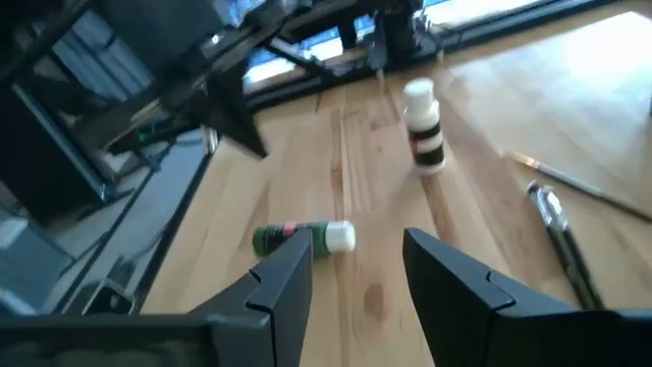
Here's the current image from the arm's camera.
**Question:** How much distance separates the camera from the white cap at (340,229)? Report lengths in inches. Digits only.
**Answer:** 12.0

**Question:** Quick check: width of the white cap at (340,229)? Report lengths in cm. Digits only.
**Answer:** 2.7

